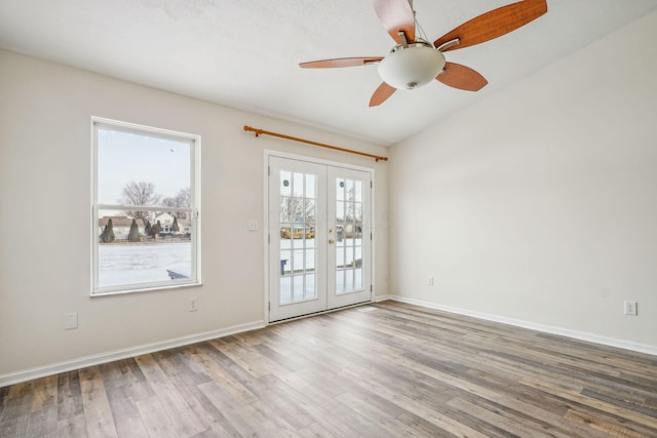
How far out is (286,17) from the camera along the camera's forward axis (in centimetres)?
251

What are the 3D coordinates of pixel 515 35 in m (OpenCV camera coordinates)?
(1.75, -1.72, 3.04)

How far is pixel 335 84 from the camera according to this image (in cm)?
352

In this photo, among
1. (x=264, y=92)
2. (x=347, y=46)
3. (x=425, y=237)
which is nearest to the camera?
(x=347, y=46)

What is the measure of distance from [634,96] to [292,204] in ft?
12.1

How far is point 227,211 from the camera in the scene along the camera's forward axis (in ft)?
11.8

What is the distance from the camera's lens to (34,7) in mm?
2148

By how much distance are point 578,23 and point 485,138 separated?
1449 mm

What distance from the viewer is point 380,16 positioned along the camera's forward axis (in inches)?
68.3

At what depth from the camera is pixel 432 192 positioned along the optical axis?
15.6 ft

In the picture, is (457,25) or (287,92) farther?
(287,92)

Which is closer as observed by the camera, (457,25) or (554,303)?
(457,25)

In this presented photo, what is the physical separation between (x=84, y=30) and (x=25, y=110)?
2.69 ft

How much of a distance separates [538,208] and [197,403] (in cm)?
384

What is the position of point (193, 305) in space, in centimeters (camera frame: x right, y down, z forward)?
(-139, 89, 334)

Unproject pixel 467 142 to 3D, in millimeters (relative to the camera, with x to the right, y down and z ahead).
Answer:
(1865, -1032, 4359)

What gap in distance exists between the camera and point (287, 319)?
4066 millimetres

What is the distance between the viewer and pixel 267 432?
6.12 feet

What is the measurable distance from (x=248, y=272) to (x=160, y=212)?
3.72ft

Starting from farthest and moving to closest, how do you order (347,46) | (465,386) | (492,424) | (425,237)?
(425,237), (347,46), (465,386), (492,424)

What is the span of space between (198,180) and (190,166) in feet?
0.56

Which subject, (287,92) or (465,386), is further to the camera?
(287,92)

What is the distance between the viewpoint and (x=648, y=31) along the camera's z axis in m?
3.03
